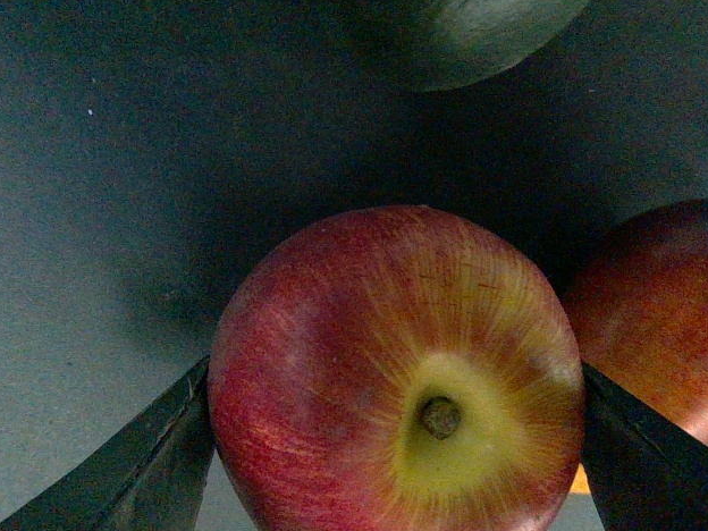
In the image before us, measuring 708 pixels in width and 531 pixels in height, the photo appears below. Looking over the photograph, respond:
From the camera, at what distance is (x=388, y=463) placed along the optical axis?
0.237 ft

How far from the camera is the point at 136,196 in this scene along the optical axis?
117 millimetres

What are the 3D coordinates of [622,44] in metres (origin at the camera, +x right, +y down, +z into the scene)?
(0.099, -0.082, 0.166)

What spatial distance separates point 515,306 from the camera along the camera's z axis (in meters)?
0.081

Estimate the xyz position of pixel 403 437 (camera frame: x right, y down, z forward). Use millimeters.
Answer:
(8, 29, 75)

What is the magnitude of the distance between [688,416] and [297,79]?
13.4cm

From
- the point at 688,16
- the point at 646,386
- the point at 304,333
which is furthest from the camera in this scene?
the point at 688,16

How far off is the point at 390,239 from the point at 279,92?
2.76 inches

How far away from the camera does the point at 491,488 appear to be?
77 mm

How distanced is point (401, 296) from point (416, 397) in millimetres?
18

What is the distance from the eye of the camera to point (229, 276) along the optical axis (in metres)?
0.127

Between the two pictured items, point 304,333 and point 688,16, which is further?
point 688,16

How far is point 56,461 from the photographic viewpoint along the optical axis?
0.121 m

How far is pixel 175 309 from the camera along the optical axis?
12.3 centimetres

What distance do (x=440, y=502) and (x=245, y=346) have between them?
0.042 metres

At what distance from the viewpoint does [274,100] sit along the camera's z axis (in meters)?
0.127

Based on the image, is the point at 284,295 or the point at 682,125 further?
the point at 682,125

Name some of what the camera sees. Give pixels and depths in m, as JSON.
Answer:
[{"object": "apple", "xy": [396, 382], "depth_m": 0.074}, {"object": "red-yellow fruit", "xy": [657, 308], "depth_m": 0.116}]
